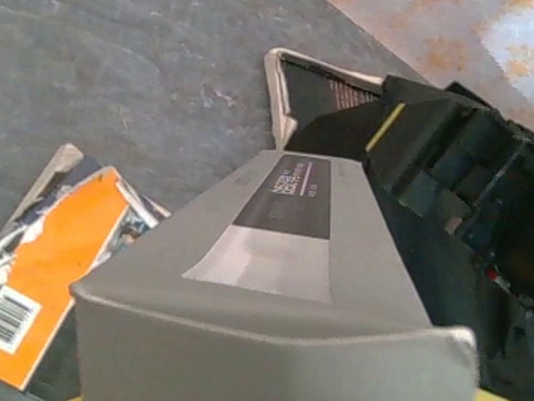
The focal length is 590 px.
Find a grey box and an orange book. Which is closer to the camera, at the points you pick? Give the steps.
Grey box: at (272, 385), depth: about 5.1 cm
Orange book: at (6, 325), depth: about 37.6 cm
Compare the depths: 5.1 < 37.6
Closer to the camera: grey box
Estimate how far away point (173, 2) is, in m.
0.569
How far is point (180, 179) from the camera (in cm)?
49.5
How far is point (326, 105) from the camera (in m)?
0.596
